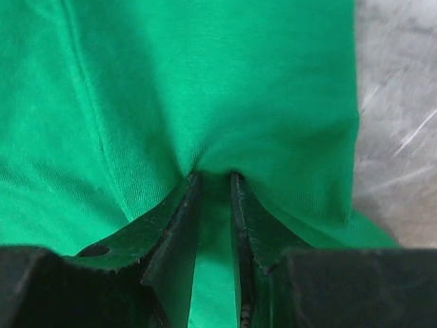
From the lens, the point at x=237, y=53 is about 12.6 cm away.
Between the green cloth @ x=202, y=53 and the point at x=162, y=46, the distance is 1.4 cm.
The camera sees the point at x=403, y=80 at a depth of 12.3 cm.
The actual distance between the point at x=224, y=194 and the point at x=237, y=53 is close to 5.9 cm.
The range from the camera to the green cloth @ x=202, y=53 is 12.8 cm.
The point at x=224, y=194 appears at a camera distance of 15.7 cm.
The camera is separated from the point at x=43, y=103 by 14.4 cm.
